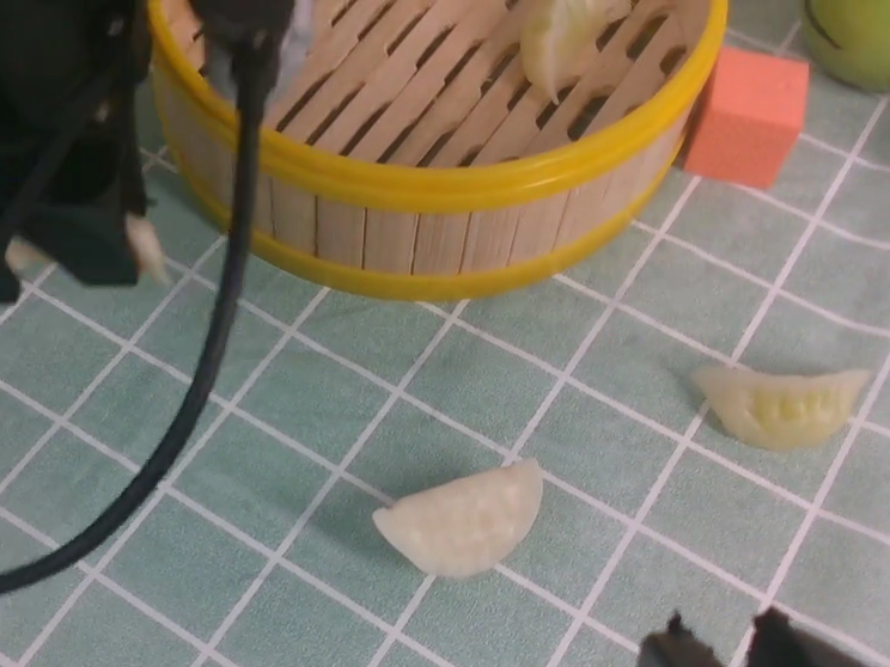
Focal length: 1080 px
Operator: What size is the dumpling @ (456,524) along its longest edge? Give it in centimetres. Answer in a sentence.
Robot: Along its longest axis, the dumpling @ (456,524) measures 5.2 cm.
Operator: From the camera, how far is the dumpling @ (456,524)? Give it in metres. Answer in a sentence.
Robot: In camera coordinates, the dumpling @ (456,524) has a depth of 0.356 m.
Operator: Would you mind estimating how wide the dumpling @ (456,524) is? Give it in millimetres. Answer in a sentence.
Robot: A gripper closing on the dumpling @ (456,524) needs an opening of about 31 mm.
